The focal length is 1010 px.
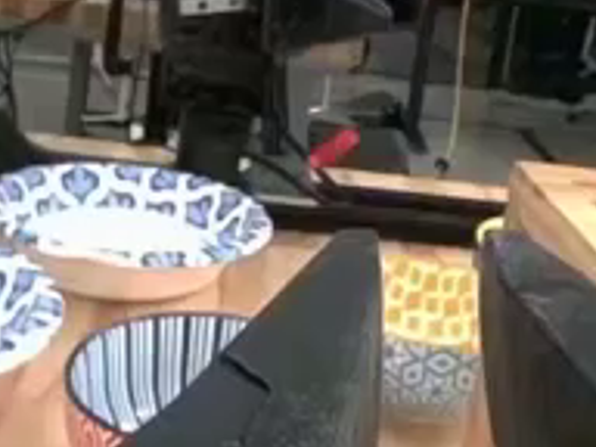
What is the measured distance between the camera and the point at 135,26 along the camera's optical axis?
5.811ft

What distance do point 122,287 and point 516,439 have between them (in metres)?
0.525

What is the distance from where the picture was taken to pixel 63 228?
0.694 meters

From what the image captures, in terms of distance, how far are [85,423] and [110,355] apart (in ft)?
0.176

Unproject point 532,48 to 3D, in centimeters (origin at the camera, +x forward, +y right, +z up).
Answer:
(467.8, 111.0, 83.0)

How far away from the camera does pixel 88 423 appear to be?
1.318ft

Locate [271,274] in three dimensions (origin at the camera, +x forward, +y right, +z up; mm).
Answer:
(701, -17, -33)

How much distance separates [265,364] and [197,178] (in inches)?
26.42

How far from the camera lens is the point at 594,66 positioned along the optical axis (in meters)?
4.650

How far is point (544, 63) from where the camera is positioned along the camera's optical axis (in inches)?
184.53

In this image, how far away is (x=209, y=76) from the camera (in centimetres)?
74.7

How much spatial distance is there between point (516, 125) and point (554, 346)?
4.808m

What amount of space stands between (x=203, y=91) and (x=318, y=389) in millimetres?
700

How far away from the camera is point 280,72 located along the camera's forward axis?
0.754m

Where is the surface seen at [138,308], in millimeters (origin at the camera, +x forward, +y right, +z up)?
(622, -95, -50)

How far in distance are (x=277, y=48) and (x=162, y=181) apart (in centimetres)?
18.6

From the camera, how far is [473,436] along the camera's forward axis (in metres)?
0.409

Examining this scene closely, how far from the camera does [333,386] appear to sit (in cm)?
7.2
